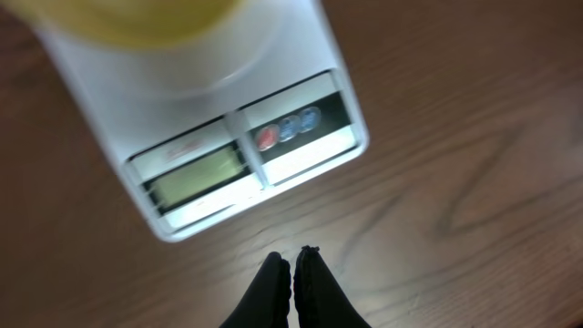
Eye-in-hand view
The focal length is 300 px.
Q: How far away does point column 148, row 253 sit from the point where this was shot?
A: ~203 mm
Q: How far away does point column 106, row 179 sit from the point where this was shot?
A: ~195 mm
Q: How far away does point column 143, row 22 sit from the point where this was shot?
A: ~150 mm
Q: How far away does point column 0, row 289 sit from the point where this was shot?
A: ~192 mm
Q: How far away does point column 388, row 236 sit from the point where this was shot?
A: ~229 mm
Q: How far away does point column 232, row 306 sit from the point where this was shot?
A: ~216 mm
